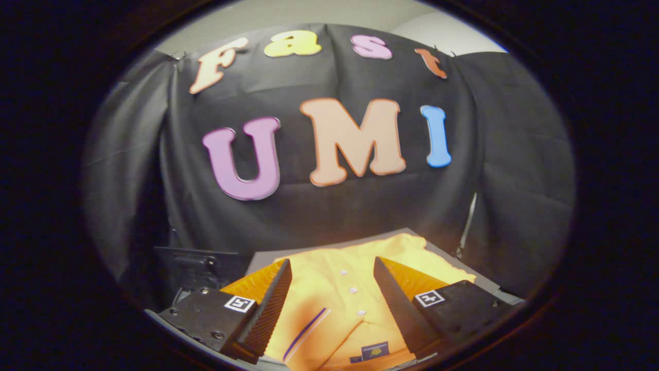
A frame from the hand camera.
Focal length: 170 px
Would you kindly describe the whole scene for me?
A two-fingered gripper reaches toward a yellow-orange garment lying on a flat surface. Behind it hangs a dark cloth backdrop decorated with colourful letters. The view is round, with black around the edges, as if taken through a fisheye lens.
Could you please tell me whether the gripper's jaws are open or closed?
They are open.
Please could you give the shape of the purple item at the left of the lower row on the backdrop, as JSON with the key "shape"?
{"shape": "letter U"}
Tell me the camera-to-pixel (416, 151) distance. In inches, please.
21.3 in
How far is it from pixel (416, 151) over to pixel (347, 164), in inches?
10.4 in
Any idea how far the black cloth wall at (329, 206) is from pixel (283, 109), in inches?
15.5 in
